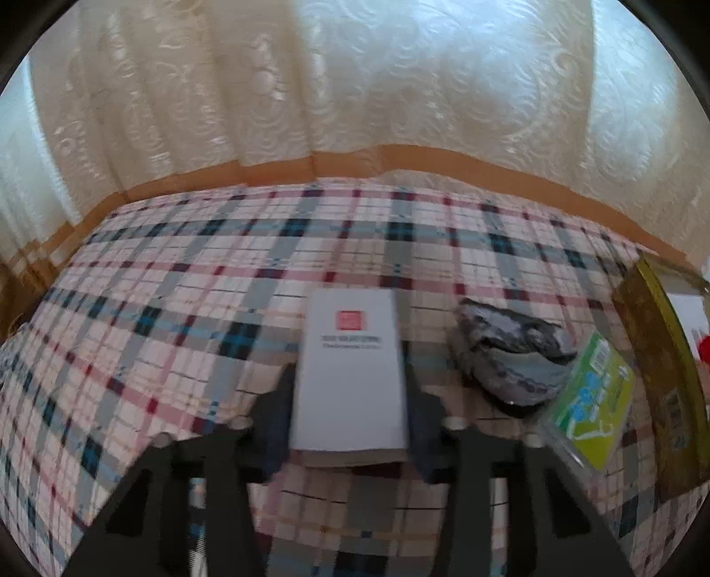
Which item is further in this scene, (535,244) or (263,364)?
(535,244)

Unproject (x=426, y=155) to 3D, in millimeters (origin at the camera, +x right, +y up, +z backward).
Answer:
(80, 151, -238)

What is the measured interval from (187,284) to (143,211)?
20.3 cm

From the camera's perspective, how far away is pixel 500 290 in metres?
0.160

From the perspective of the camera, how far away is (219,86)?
0.571 feet

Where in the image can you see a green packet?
(590, 409)

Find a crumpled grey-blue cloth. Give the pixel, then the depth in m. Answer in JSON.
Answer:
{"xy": [510, 355], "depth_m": 0.096}

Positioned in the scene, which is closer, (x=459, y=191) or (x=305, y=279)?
(x=305, y=279)

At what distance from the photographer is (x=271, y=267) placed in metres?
0.180

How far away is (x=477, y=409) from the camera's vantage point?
0.114m

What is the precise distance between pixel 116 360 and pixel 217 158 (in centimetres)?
23.1

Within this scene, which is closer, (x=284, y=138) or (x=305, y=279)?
(x=305, y=279)

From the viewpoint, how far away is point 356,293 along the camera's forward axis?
12.8cm

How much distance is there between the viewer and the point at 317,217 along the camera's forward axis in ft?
0.707

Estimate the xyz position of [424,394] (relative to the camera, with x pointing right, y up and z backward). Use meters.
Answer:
(0.028, -0.033, -0.093)

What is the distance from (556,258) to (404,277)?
14.5cm

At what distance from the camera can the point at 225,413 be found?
0.117 meters

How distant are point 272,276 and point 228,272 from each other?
0.116ft

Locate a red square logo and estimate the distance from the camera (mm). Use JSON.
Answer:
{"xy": [350, 320], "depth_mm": 117}

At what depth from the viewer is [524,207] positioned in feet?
0.731
